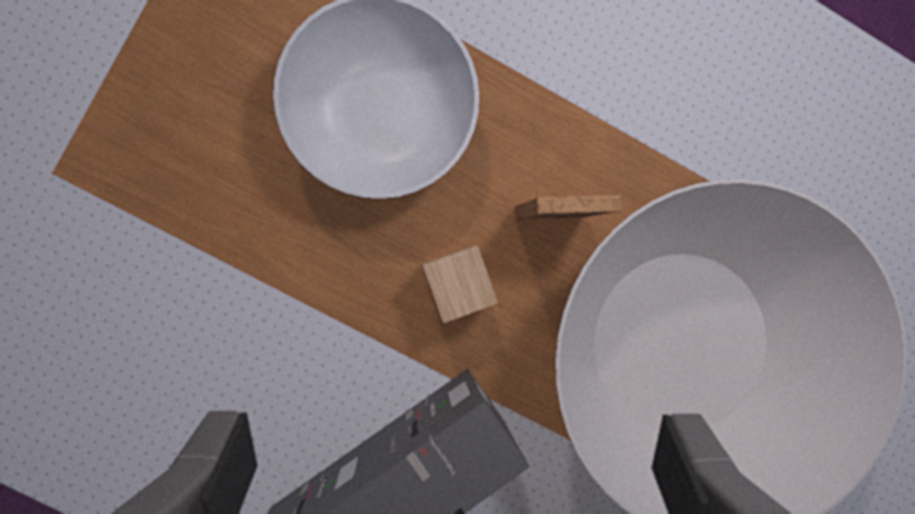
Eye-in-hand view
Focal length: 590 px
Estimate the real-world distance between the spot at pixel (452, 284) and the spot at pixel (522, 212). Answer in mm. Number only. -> 76
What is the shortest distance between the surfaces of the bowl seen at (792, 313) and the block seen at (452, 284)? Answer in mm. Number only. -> 52
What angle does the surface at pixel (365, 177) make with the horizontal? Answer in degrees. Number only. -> 48
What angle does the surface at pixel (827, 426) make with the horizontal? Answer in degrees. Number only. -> 59
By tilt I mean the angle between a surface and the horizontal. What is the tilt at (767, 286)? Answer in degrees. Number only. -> 55
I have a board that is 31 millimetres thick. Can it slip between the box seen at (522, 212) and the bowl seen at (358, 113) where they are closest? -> yes
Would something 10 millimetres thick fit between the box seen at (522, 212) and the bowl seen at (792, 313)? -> no
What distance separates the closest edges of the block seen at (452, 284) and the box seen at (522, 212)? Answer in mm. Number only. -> 41
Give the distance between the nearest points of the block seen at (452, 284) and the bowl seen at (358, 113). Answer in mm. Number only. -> 52
